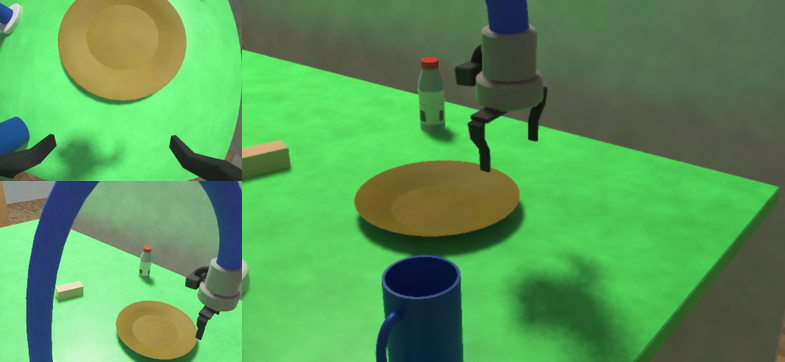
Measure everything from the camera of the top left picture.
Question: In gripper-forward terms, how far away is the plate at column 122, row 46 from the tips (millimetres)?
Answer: about 123 millimetres

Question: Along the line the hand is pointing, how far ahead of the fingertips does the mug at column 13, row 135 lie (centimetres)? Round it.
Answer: about 7 centimetres

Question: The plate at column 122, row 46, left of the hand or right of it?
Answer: right

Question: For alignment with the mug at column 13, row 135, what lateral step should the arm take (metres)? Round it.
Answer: left: 0.22 metres

